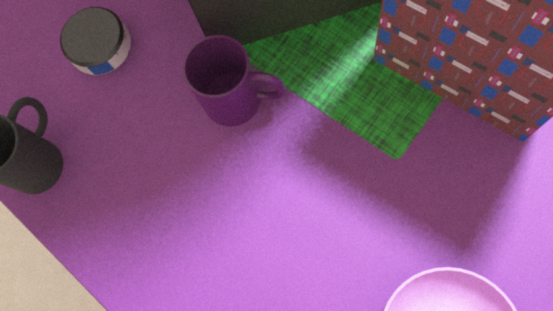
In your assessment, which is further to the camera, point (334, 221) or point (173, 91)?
point (173, 91)

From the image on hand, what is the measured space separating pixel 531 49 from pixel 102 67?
499mm

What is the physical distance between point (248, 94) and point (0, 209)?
4.369 ft

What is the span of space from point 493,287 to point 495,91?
0.206 meters

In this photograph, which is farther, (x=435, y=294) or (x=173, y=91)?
(x=173, y=91)

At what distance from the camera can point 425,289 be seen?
0.603 meters

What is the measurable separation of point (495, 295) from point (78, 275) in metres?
0.475

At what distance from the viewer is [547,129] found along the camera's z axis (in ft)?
2.130

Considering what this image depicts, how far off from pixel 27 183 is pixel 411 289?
18.02 inches

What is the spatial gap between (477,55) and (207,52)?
0.295 m

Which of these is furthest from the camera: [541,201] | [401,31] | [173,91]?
[173,91]

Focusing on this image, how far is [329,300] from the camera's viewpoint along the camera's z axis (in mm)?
624

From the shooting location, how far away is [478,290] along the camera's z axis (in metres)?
0.591

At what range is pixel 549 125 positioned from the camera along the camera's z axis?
2.133 feet

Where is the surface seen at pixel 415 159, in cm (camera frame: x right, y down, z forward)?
(16.6, 0.5, 65.6)

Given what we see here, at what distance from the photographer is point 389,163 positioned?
65.8 centimetres

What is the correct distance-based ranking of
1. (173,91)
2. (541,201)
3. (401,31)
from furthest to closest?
(173,91), (541,201), (401,31)

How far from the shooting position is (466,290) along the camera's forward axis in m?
0.598

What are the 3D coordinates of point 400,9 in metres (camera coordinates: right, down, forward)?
(0.124, -0.146, 0.552)

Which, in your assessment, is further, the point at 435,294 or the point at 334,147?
the point at 334,147

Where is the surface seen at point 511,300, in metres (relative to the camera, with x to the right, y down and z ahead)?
(0.258, 0.159, 0.604)

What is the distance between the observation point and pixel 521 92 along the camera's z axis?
21.77 inches

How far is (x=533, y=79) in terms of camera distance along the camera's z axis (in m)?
0.521
